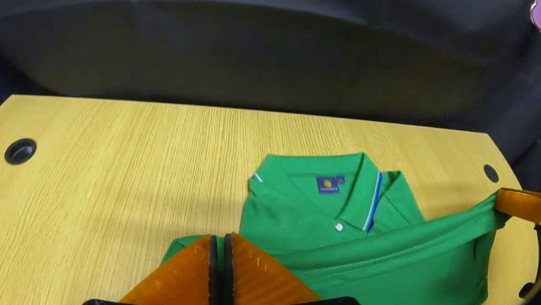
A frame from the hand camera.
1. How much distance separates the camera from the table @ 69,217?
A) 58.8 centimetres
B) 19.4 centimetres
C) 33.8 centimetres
B
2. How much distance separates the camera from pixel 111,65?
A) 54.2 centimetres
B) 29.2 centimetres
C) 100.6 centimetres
B
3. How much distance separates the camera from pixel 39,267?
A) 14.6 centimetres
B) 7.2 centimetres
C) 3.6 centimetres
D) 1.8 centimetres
A
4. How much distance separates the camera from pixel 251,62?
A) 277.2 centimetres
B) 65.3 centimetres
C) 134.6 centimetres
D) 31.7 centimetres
D
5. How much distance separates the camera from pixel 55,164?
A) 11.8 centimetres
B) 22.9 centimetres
B
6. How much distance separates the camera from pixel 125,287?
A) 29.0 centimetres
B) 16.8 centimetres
B
